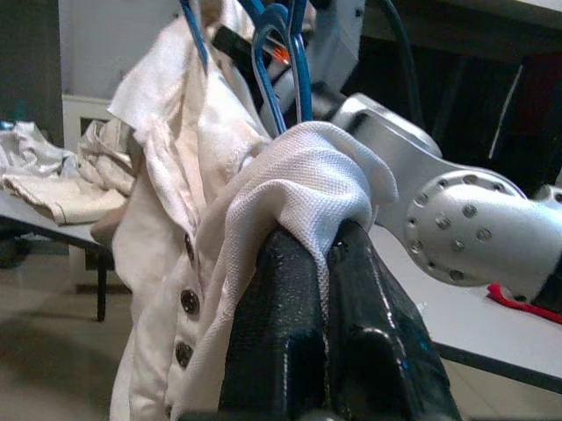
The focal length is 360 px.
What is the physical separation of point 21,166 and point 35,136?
0.404ft

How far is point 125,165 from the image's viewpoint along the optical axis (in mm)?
733

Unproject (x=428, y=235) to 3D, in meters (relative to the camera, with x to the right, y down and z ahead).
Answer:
(0.074, 0.012, 0.181)

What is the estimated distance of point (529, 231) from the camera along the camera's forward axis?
15.7 centimetres

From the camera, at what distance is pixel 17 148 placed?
28.14 inches

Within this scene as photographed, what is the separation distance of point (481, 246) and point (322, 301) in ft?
0.437

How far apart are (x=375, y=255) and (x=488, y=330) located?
1.336 feet

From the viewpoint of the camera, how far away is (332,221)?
0.071m

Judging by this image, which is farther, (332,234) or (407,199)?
(407,199)

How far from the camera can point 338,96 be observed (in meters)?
0.202

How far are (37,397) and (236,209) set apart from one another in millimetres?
1223

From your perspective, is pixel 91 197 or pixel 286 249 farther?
pixel 91 197

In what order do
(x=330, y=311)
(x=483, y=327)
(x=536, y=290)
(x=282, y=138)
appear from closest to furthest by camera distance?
(x=330, y=311) → (x=282, y=138) → (x=536, y=290) → (x=483, y=327)

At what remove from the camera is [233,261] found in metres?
0.079

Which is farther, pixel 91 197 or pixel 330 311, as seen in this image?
pixel 91 197

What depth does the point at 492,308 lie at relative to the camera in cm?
44.5

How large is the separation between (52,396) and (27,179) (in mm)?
677

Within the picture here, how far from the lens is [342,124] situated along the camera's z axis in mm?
197

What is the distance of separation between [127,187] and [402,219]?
58.7cm

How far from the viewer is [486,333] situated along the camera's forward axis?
1.270 feet

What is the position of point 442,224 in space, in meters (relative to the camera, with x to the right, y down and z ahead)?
(0.079, 0.006, 0.176)

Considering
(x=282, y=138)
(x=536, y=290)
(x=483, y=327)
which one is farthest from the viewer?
(x=483, y=327)

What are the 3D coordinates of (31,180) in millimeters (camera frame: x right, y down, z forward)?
(-471, -59, 656)
